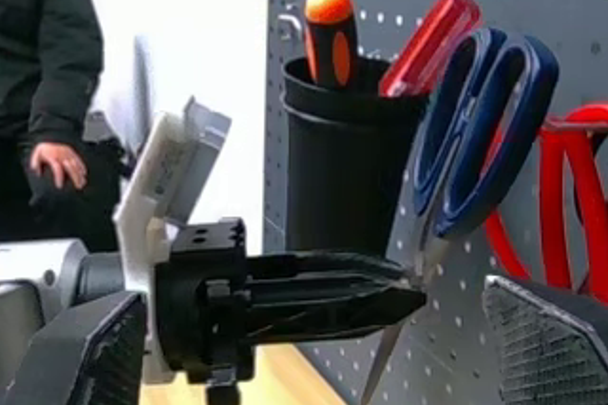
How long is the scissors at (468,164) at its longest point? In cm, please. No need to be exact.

10

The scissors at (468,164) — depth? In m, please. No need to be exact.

0.26

